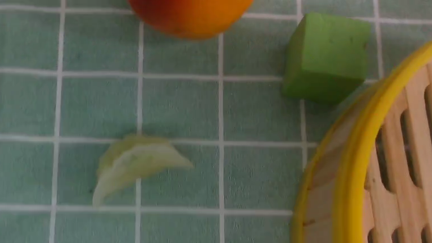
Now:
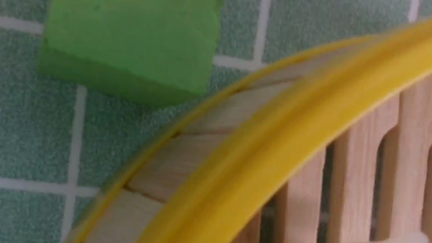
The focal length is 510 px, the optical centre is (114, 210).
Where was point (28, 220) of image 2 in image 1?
[287, 160]
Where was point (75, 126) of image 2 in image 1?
[302, 118]
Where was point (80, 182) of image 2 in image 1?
[308, 141]
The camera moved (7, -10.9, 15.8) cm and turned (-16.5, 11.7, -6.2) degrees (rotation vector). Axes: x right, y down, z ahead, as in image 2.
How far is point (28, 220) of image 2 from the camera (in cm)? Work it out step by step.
Match in image 1: (287, 160)
Lens distortion: small
Without the rotation = (287, 160) rotated by (16.5, -11.7, 6.2) degrees = (196, 24)
Disparity in y = 24 - 220 = -196 px
Pixels from centre = 24 - 210 = -186 px
Depth = (focal length * move down - pixels from centre * move ahead) / disparity = (510 * (-10.9) - (-186) * 15.8) / (-196) = (-5559 - (-2938.8)) / (-196) = -2620.2 / (-196) = 13.4 cm
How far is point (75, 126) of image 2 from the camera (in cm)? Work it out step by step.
Match in image 1: (302, 118)
Lens distortion: small
Without the rotation = (302, 118) rotated by (16.5, -11.7, 6.2) degrees = (219, -20)
Disparity in y = -20 - 126 = -146 px
Pixels from centre = -20 - 210 = -230 px
Depth = (focal length * move down - pixels from centre * move ahead) / disparity = (510 * (-10.9) - (-230) * 15.8) / (-146) = (-5559 - (-3634)) / (-146) = -1925 / (-146) = 13.2 cm
